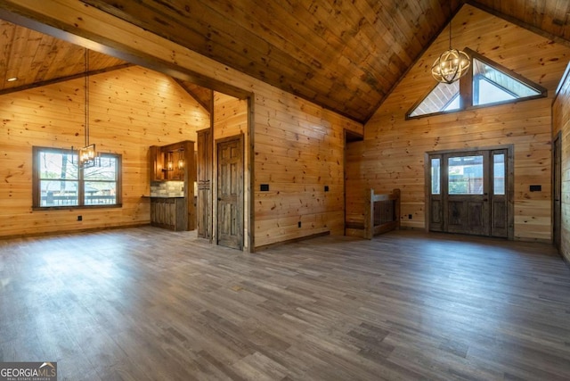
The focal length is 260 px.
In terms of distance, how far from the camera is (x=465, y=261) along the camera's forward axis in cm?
402

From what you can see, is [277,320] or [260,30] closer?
[277,320]

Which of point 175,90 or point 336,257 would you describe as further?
point 175,90

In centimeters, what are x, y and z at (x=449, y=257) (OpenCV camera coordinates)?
(268, 109, 429)

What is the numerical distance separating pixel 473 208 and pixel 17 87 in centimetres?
1113

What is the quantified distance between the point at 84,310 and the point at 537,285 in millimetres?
4741

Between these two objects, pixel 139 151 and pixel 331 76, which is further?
pixel 139 151

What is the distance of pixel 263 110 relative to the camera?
4.98 m

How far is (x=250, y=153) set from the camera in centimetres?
477

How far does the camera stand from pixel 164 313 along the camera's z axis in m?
2.34

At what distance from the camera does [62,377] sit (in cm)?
152

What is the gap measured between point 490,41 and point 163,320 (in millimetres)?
8148

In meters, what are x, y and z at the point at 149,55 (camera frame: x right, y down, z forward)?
(-1.72, -1.71, 3.33)

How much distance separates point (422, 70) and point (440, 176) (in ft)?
9.13

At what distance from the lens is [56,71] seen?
20.5 feet

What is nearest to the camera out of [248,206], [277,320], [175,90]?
[277,320]

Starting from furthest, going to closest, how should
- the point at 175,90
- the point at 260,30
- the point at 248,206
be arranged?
the point at 175,90 → the point at 248,206 → the point at 260,30

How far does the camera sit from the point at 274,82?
5117mm

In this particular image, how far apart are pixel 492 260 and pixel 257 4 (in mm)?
5204

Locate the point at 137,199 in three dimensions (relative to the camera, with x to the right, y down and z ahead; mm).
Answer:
(-4627, 280, 8234)

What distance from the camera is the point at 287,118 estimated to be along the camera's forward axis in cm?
550

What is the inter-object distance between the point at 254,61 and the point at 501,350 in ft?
15.4

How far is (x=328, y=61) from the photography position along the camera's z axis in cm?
529
